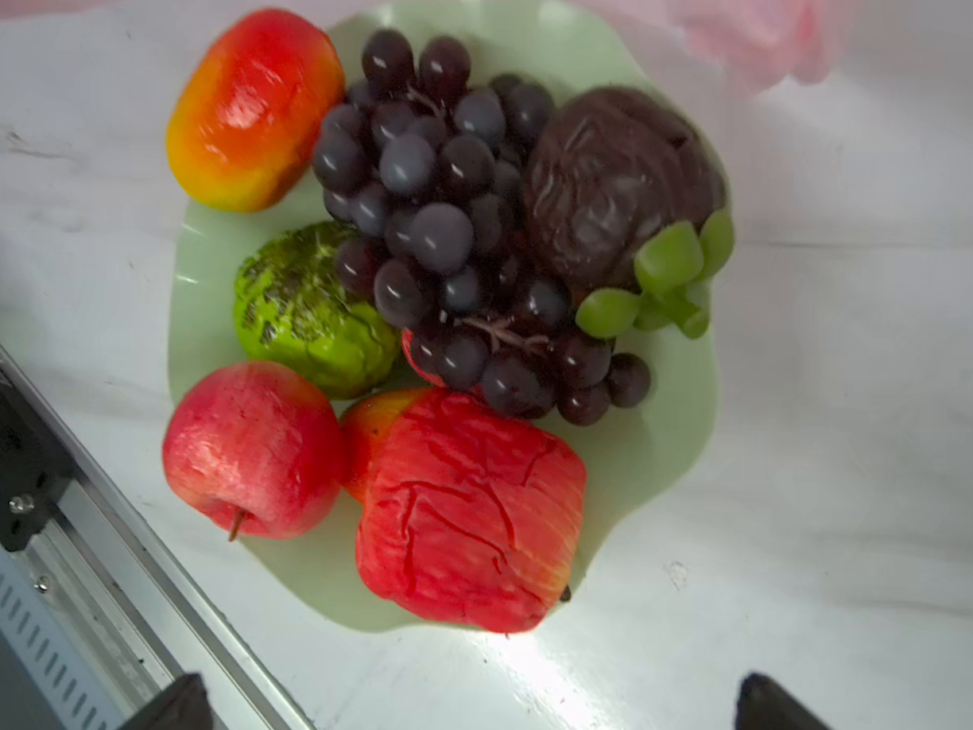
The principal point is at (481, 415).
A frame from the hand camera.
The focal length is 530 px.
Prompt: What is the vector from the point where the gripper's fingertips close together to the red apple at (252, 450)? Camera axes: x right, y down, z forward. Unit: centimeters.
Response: [-6.8, -3.5, 7.7]

